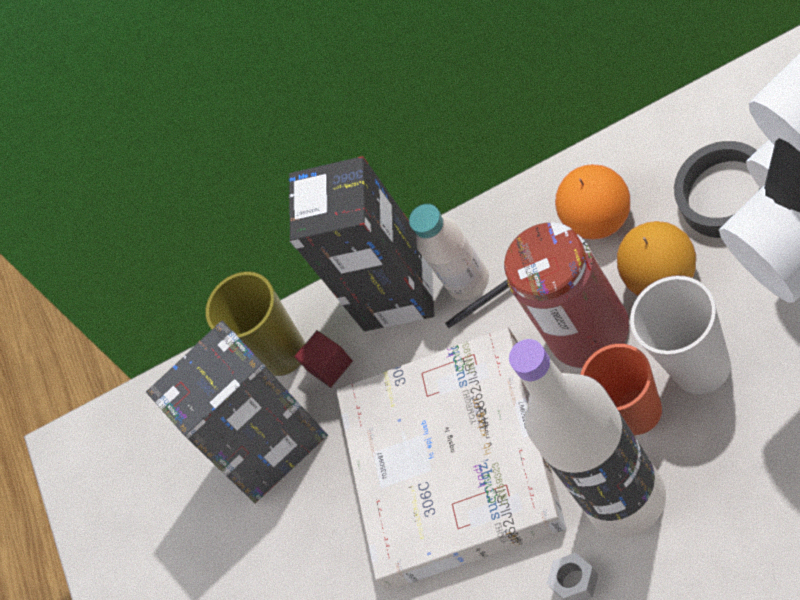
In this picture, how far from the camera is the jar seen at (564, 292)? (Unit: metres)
About 2.06 m
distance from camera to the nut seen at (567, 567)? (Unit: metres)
About 2.08 m
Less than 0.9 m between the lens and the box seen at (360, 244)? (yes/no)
No
